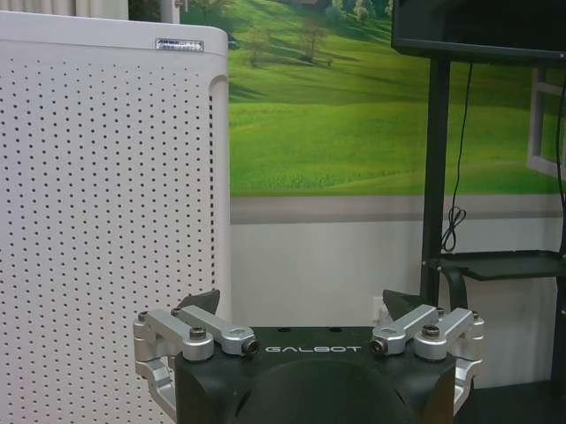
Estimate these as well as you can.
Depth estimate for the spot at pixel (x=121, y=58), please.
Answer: The spot at pixel (x=121, y=58) sits about 52 centimetres away.
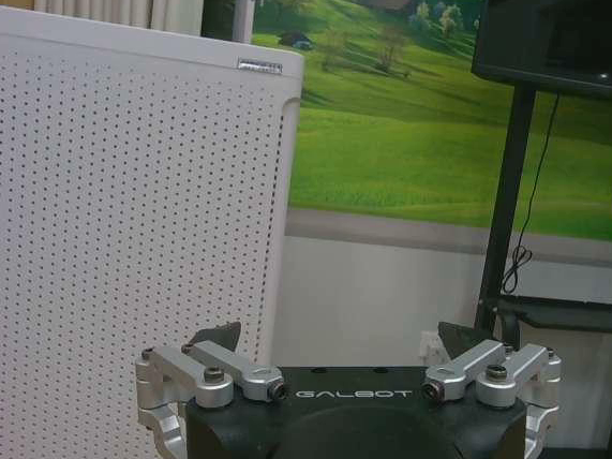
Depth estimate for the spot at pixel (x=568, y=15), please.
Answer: The spot at pixel (x=568, y=15) sits about 96 centimetres away.
